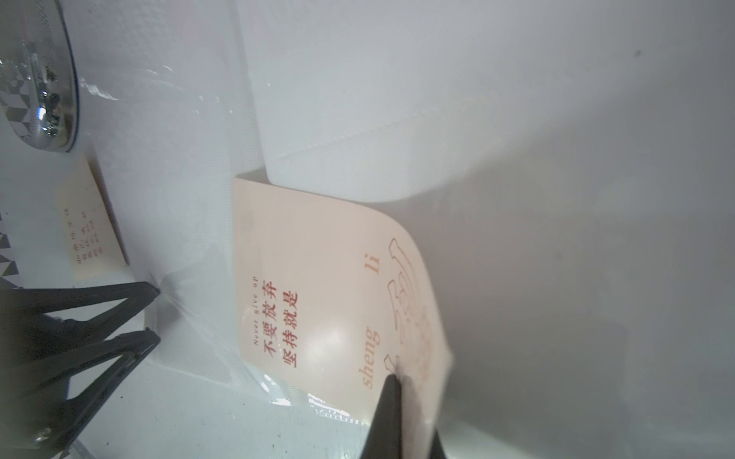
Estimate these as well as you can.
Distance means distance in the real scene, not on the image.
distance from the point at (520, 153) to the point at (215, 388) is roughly 0.233 m
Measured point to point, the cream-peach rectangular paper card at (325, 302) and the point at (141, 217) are 0.179 m apart.
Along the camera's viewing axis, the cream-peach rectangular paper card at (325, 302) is 0.120 m out.
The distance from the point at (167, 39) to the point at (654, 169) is 0.226 m.
